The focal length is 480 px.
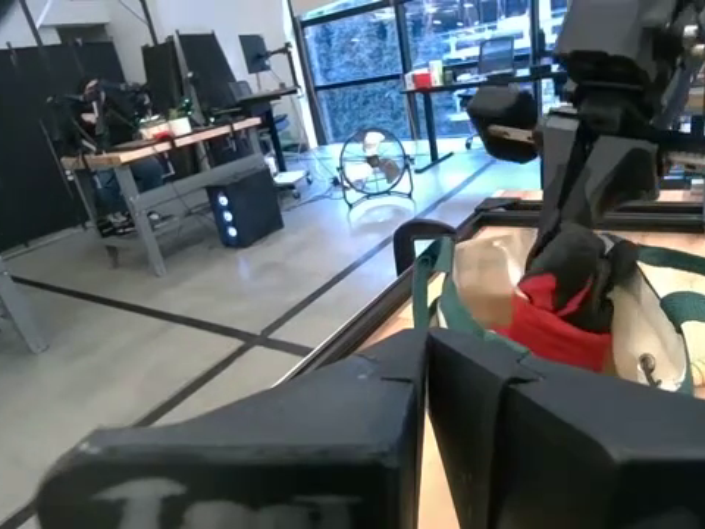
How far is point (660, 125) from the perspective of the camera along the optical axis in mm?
269

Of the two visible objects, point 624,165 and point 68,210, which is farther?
point 68,210

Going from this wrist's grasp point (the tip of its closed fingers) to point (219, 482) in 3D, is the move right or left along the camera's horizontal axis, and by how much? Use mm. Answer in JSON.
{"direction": "left", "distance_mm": 27}

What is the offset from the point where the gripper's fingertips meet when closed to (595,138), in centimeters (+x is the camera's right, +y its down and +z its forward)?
(13.2, -9.7, 17.4)

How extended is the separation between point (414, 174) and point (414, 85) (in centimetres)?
92.4

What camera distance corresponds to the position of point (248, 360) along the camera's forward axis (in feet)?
7.341

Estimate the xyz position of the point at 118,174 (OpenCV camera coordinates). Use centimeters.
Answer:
(-163.5, -63.3, 342.5)

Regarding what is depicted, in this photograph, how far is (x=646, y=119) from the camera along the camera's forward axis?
0.266 meters

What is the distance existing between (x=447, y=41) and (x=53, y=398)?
4217 mm

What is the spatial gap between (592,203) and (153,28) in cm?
507.6

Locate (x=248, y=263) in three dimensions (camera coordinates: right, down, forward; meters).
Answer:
(-0.737, -0.005, 3.473)

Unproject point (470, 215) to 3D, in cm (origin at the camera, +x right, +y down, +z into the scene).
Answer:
(19.3, -8.0, 76.4)

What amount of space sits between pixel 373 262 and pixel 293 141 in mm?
3237

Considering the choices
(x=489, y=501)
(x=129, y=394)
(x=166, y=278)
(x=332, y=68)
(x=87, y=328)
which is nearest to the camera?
(x=489, y=501)

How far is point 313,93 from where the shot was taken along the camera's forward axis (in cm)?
567.6

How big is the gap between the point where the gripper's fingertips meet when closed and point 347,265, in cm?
297.3

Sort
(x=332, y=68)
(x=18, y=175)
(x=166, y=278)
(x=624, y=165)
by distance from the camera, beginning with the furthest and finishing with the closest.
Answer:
1. (x=332, y=68)
2. (x=18, y=175)
3. (x=166, y=278)
4. (x=624, y=165)

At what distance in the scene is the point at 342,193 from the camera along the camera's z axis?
459.7 centimetres

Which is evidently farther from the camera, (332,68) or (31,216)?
(332,68)

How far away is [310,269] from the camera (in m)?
3.130

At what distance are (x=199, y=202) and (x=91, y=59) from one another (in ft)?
6.079

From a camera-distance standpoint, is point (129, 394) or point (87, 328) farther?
point (87, 328)

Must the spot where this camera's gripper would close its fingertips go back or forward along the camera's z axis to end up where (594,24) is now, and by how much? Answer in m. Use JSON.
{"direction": "forward", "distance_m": 0.129}

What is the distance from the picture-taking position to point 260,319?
2.609 metres

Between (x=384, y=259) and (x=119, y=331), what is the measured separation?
1619mm

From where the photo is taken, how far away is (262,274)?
323.9 centimetres

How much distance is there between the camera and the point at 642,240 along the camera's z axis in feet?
1.956
